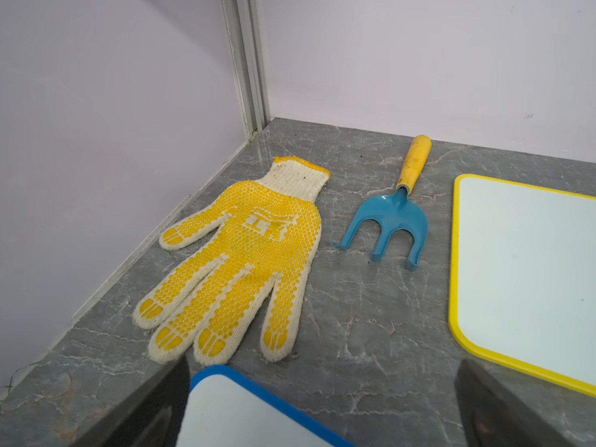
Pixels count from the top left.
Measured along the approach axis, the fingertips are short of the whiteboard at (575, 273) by 12.7 cm.
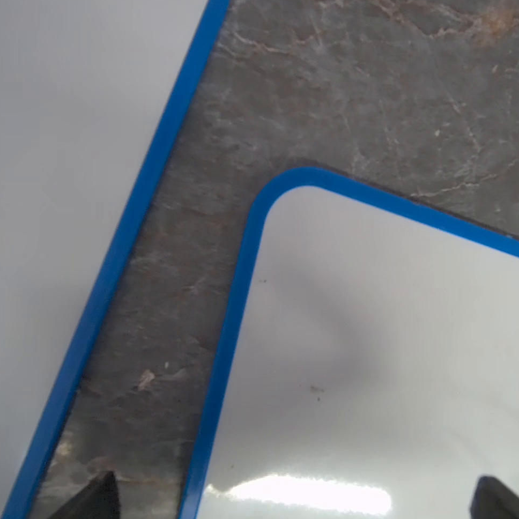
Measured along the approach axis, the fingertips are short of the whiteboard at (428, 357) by 5.0 cm.
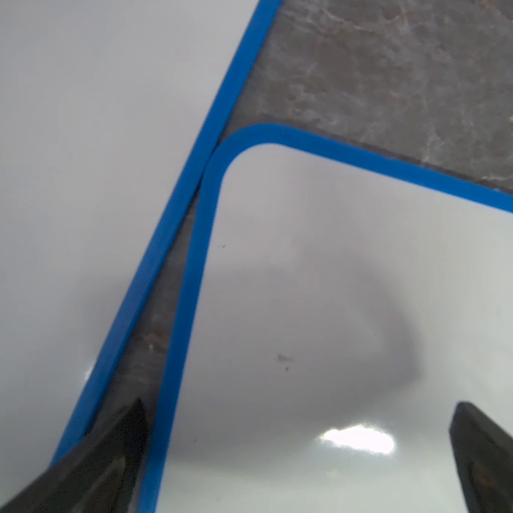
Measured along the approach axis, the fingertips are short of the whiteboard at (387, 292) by 2.9 cm.
